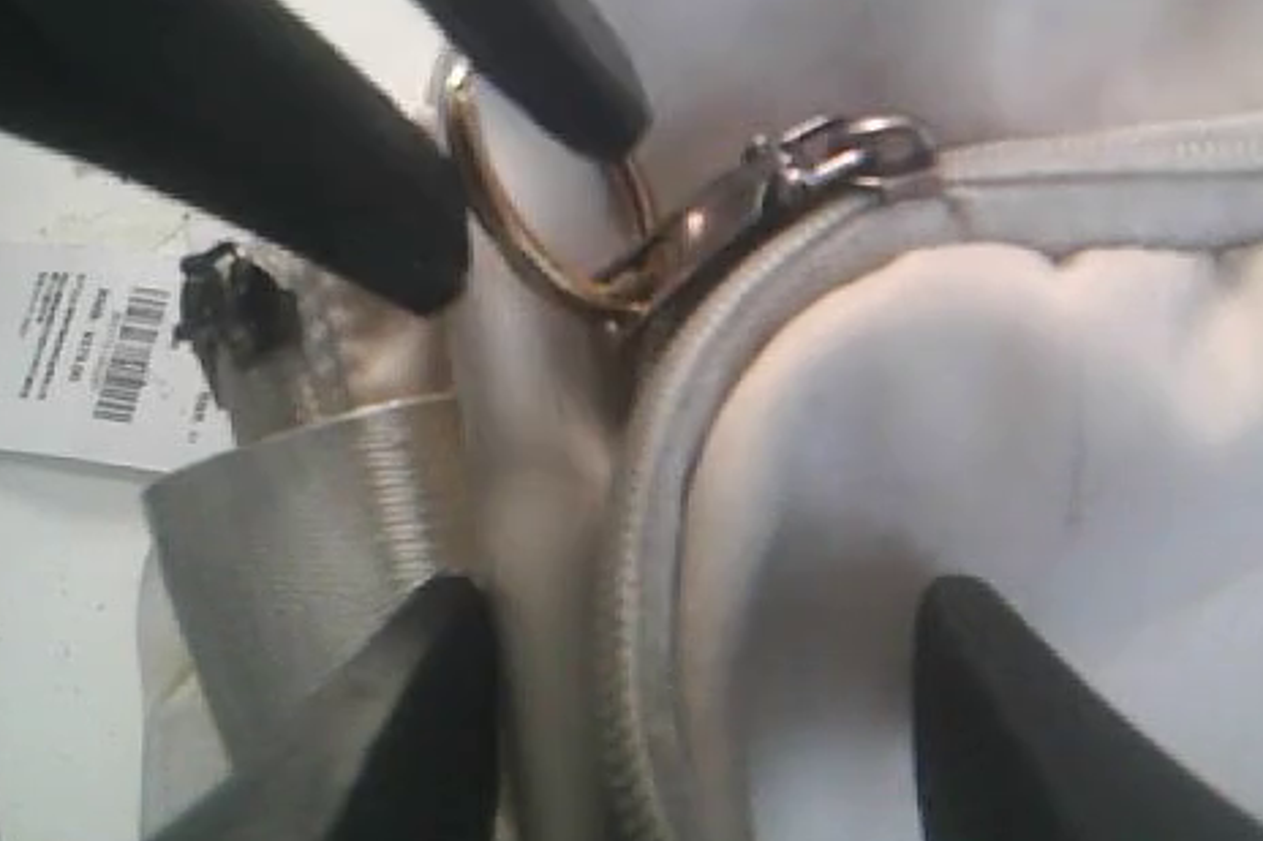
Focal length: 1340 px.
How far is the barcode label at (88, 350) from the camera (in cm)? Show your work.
True span ≈ 4.9 cm
Endpoints: (74, 458), (103, 245)
Span in the image = √((103 − 74)² + (458 − 245)²) = 215 px
Distance from the camera = focal length × true span / span in the image = 1340 × 4.9 / 215 = 30.5 cm
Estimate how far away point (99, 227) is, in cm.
30.6
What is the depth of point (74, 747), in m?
0.266
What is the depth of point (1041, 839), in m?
0.082
